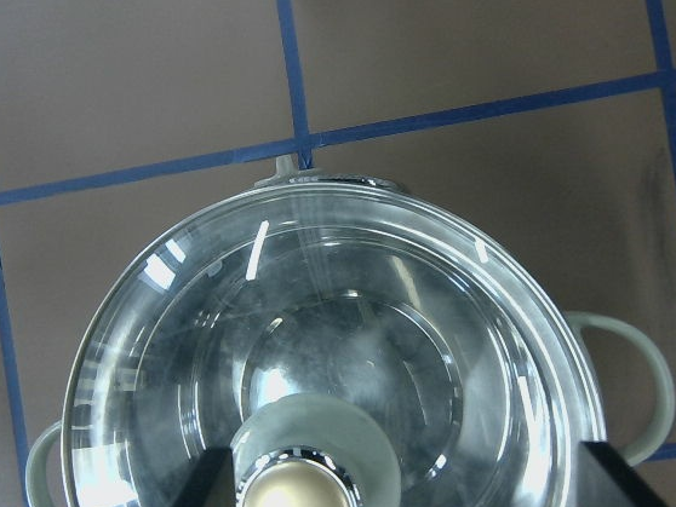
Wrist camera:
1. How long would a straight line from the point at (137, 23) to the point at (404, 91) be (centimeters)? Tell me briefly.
From the point at (137, 23) to the point at (404, 91) it is 19.9 cm.
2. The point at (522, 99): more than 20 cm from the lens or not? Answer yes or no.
Yes.
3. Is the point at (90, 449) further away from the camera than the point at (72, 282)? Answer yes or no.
No.
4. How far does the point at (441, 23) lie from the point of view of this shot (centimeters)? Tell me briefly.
From the lens, the point at (441, 23) is about 37.2 cm away.
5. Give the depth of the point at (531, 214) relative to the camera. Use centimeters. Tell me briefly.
In camera coordinates, the point at (531, 214) has a depth of 36.3 cm.
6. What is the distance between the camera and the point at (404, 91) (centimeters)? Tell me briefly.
The estimated depth of the point at (404, 91) from the camera is 37.7 cm.
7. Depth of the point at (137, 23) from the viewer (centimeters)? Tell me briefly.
The point at (137, 23) appears at a camera distance of 40.7 cm.
